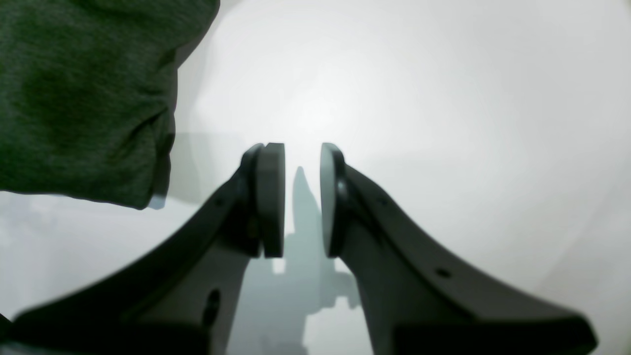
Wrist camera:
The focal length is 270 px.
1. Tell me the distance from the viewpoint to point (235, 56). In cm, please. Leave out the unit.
15.9
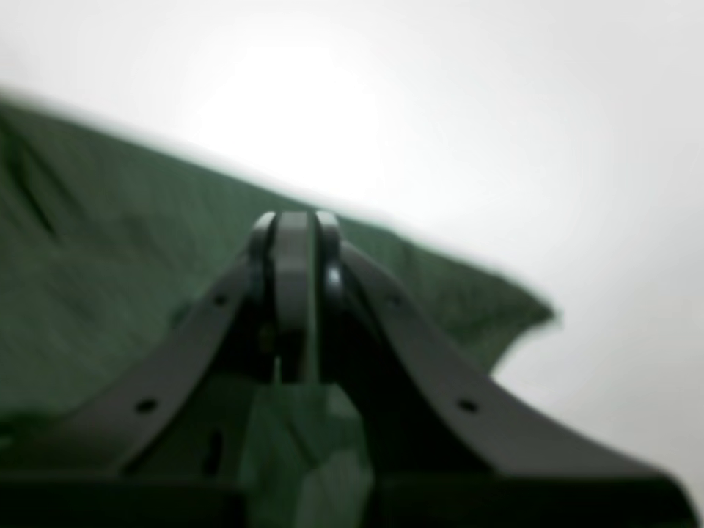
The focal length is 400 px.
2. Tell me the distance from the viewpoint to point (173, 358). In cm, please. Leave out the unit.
6.8
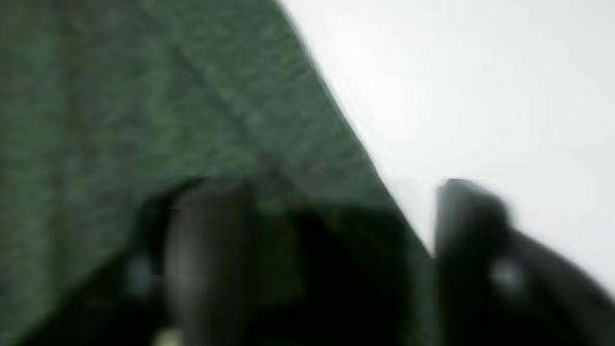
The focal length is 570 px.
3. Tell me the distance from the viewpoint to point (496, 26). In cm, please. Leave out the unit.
11.5
